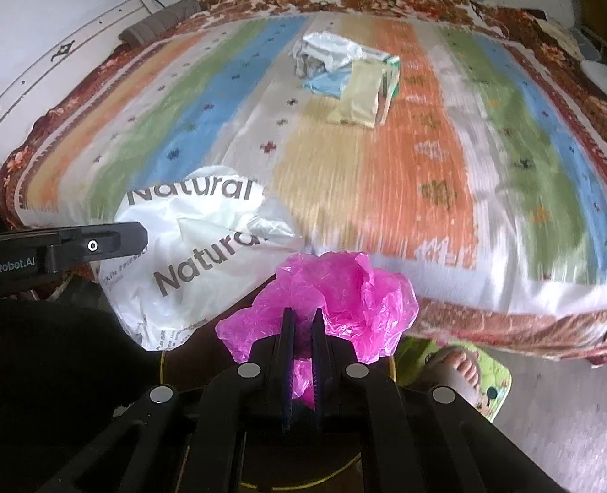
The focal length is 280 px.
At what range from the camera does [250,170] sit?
0.307m

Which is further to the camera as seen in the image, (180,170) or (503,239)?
(180,170)

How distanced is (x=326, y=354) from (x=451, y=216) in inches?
9.06

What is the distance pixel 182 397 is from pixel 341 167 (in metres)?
0.272

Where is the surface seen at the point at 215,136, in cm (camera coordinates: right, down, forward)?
(-12.2, -15.4, 35.8)

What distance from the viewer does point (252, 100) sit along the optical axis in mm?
402

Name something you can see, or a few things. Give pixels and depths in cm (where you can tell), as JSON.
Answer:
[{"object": "green mat", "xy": [486, 370], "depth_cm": 43.1}, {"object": "bin", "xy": [303, 459]}, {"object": "crumpled pink plastic bag", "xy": [340, 293], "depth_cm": 13.3}]

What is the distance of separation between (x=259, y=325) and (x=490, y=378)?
534 millimetres

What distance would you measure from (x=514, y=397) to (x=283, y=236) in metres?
0.858

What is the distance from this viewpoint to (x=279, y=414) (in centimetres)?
6.4

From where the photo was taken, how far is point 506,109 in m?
0.352

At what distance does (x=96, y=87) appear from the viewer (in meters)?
0.662

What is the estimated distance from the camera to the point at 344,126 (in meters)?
0.339

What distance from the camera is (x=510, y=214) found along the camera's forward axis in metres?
0.253

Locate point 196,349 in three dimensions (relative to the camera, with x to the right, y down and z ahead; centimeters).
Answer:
(-13.6, 13.2, 32.4)

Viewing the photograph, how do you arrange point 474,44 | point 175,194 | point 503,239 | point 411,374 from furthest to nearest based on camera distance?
1. point 474,44
2. point 411,374
3. point 503,239
4. point 175,194

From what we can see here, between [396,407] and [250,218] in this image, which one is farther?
[250,218]

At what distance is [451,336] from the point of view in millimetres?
348
